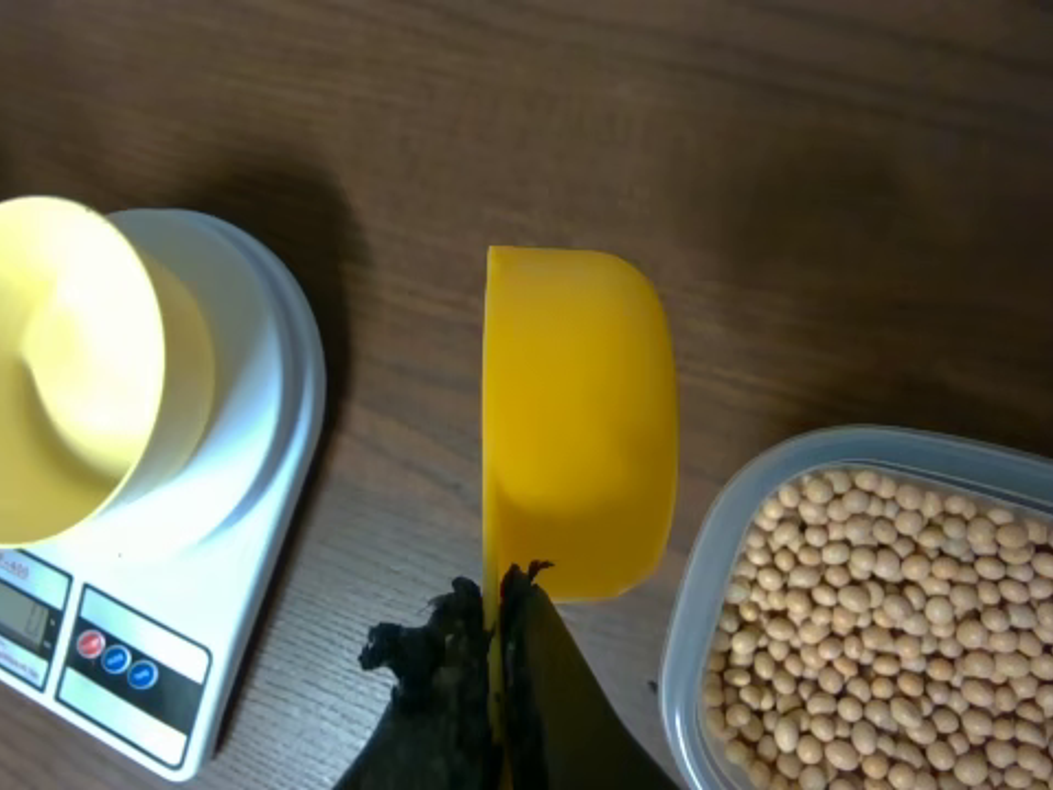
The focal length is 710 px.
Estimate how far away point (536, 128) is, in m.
0.288
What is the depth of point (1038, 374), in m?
0.238
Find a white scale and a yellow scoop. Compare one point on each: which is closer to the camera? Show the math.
White scale: pixel (99, 622), depth ≈ 29.5 cm
Yellow scoop: pixel (578, 350), depth ≈ 11.0 cm
Compare the depths: 11.0 < 29.5
Answer: yellow scoop
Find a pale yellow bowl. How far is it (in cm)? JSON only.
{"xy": [47, 358], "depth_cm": 28.6}
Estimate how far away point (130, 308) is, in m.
0.273
